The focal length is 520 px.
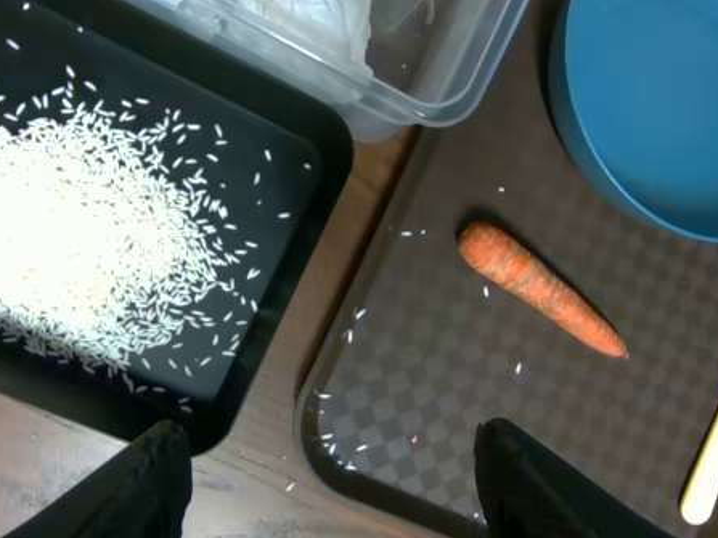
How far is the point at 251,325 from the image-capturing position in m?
0.289

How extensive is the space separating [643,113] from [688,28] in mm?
66

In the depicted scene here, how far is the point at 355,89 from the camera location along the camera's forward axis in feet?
0.726

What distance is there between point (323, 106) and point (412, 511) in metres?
0.237

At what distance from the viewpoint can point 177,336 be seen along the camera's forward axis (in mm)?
280

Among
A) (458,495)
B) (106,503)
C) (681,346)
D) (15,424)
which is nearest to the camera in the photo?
(106,503)

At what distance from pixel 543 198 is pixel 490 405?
0.132 m

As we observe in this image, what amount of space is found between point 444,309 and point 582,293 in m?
0.092

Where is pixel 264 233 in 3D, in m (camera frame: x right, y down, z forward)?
(-0.053, -0.020, 0.290)

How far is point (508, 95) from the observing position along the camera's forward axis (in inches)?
12.71

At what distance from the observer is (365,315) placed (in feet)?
1.001

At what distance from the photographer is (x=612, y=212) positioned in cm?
34.1

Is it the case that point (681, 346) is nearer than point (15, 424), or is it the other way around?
point (15, 424)

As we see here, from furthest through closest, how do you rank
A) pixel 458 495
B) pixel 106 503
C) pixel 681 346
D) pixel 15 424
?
pixel 681 346 → pixel 458 495 → pixel 15 424 → pixel 106 503

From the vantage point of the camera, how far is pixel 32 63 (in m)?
0.260

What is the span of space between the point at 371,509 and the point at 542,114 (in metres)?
0.258

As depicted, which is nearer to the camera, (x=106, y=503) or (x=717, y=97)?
(x=106, y=503)

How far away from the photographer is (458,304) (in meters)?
0.318

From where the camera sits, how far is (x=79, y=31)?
26.5cm

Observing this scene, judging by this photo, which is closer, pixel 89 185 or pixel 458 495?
pixel 89 185

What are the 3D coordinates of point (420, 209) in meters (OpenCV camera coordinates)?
(0.035, -0.035, 0.311)

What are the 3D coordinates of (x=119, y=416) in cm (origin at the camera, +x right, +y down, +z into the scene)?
(-12.6, 7.8, 26.7)

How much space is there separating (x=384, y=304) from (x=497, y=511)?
8.99 inches
